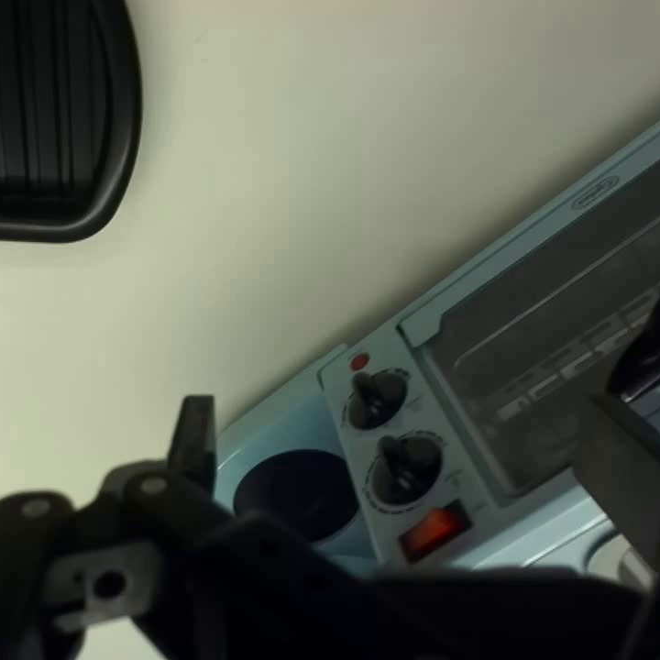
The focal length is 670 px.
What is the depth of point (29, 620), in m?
0.086
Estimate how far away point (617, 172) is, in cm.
35.0
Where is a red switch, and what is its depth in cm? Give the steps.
Position in the image: (436, 532)
Opposite edges: (403, 550), (460, 511)
Size in the image = sqrt((460 - 403)**2 + (550 - 511)**2) = 69 px
Real size ~ 2.8 cm
Depth = focal length * real size / size in the image = 670 * 2.8 / 69 = 27.2 cm
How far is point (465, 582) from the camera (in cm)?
9.4
